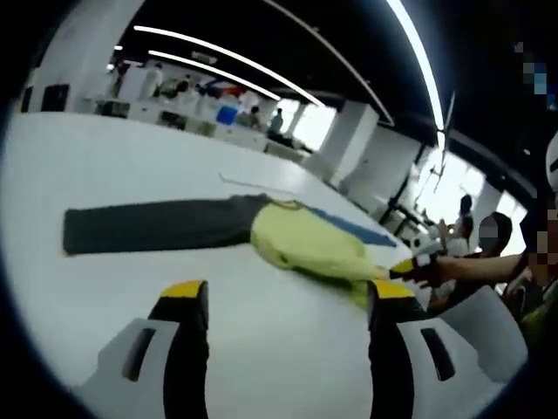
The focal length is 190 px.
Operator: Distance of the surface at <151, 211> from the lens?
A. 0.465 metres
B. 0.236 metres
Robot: B
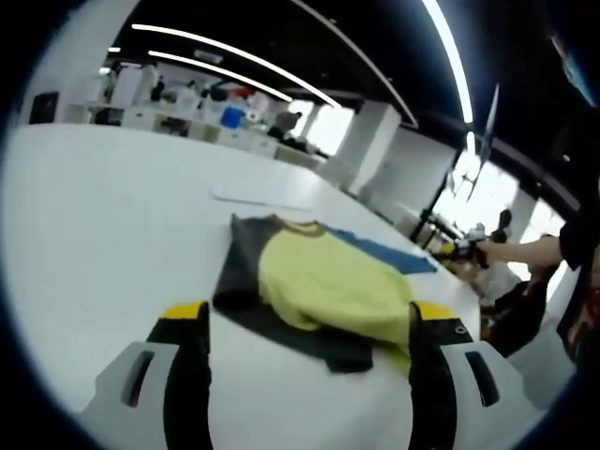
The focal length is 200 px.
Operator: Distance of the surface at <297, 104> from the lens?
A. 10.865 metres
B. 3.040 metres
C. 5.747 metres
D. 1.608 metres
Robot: C
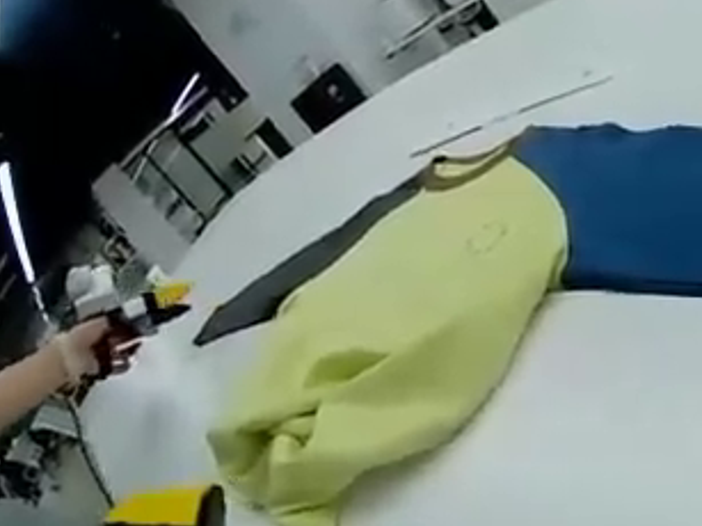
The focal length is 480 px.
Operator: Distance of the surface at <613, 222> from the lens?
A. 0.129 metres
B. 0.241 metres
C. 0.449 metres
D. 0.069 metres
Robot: B
